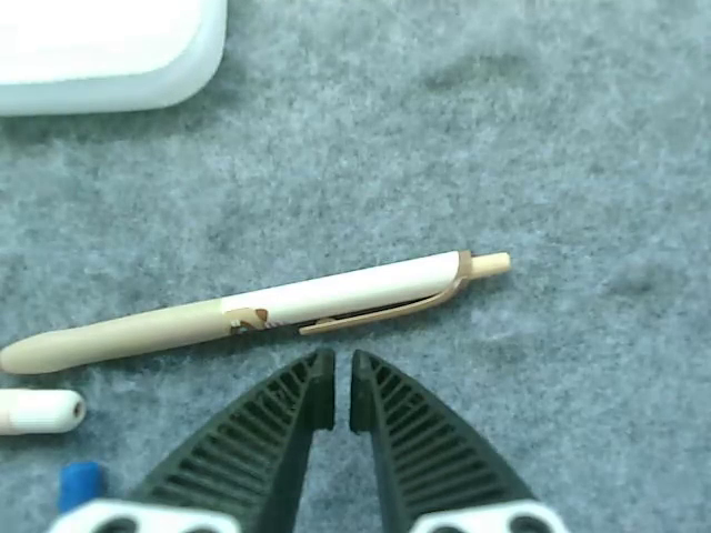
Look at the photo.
Q1. As seen in the photo, which lies farther from the camera: point [384, 386] or point [14, 239]?
A1. Point [14, 239]

Q2. Find the distance between point [418, 295] and the camera. Answer in inches.
A2. ~5.2 inches

Q3. Point [226, 415] and point [517, 199]: which one is nearer to the camera?
A3. Point [226, 415]

